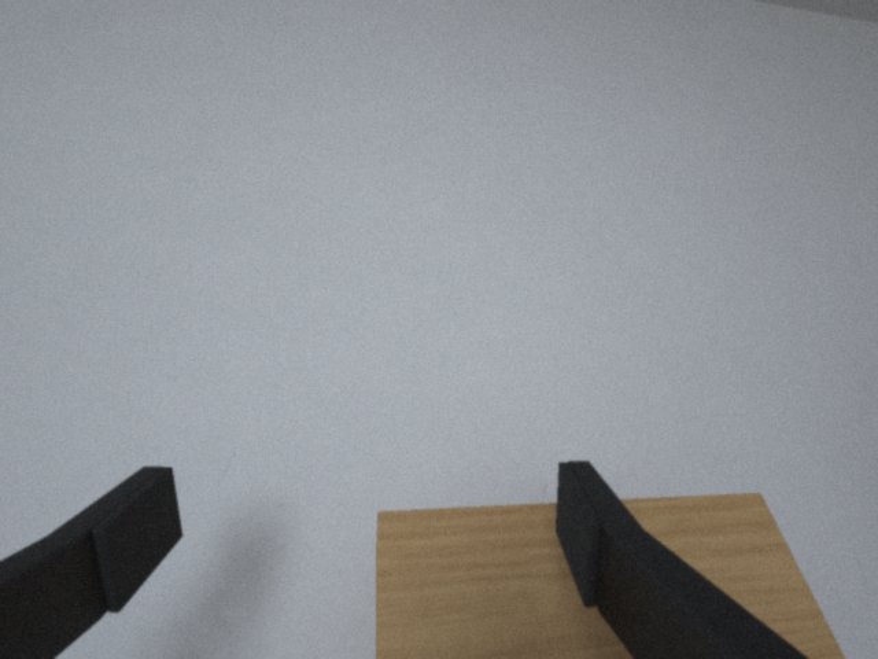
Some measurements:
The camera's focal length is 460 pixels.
Is the block at pixel (530, 591) found on the right side of the jaws from the camera's view? Reply YES or NO. Answer: YES
How far is the block at pixel (530, 591) from where the picture was taken? Answer: around 10.9 cm
How far must you still advance to be level with pixel (269, 593)? Answer: around 1.9 cm
How much up or down, in end-effector terms, separates the jaws' aim from the block at pixel (530, 591)? Answer: down 2.5 cm
Is pixel (768, 345) still farther away than 30 cm along the line the tool tip is pointing? Reply YES or NO. Answer: NO
Check whether pixel (373, 566) sits less than 2 cm away from the jaw tips. Reply YES or NO. Answer: NO
